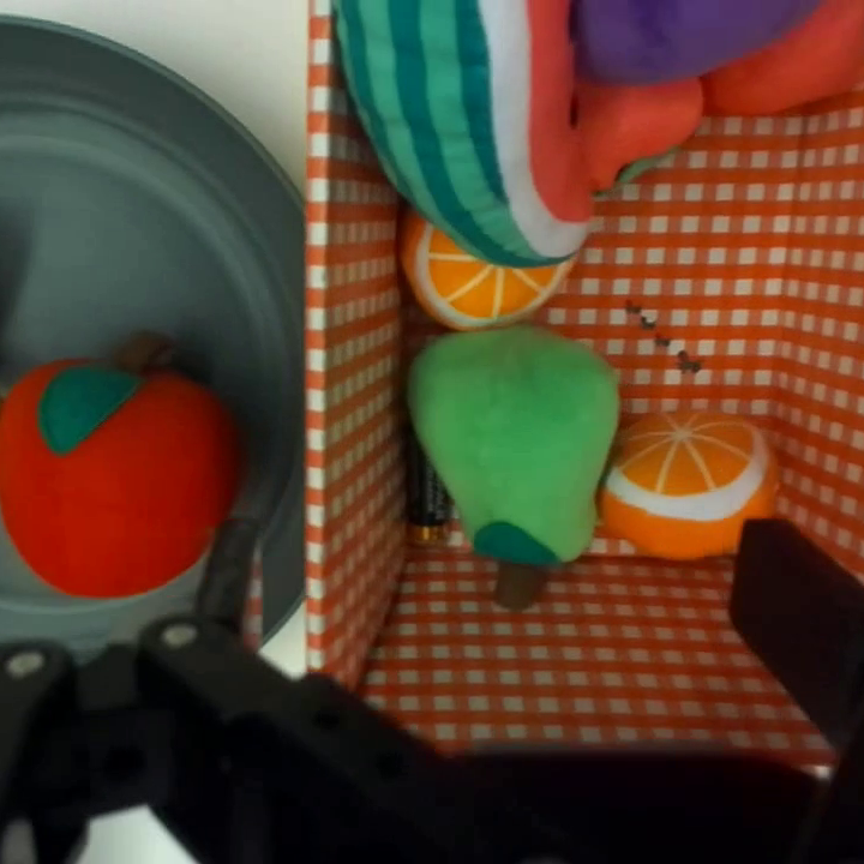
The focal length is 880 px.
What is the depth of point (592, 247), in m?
0.307
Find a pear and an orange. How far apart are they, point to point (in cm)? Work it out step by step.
Pear: at (513, 433), depth ≈ 26.7 cm
Orange: at (688, 493), depth ≈ 27.6 cm
Offset across the image ≈ 6.0 cm
Depth offset = 27.6 - 26.7 = 0.9 cm
Straight-line distance = sqrt(offset across the image^2 + depth offset^2) = sqrt(6.0^2 + 0.9^2) = 6.1 cm
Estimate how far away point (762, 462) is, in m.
0.279
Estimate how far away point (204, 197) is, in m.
0.308
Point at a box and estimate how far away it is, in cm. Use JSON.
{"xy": [352, 433], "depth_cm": 25.6}
